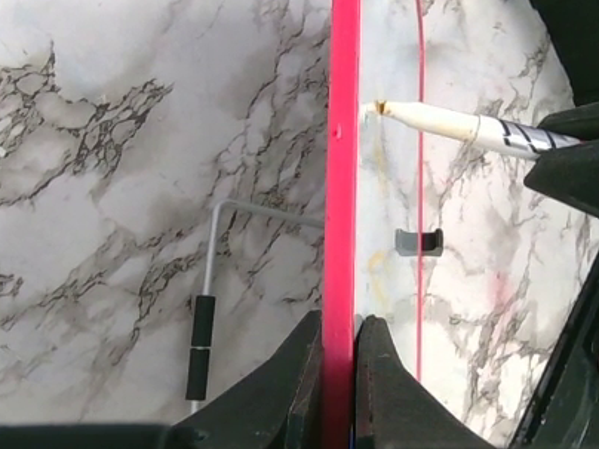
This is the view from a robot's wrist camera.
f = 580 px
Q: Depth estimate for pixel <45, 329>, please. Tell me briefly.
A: The range from the camera to pixel <45, 329> is 26.9 centimetres.
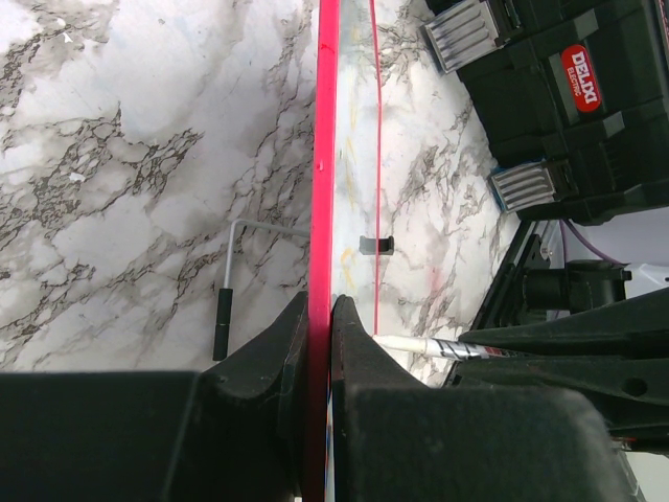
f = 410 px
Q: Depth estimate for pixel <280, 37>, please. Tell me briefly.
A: The range from the camera to pixel <280, 37> is 35.8 centimetres.
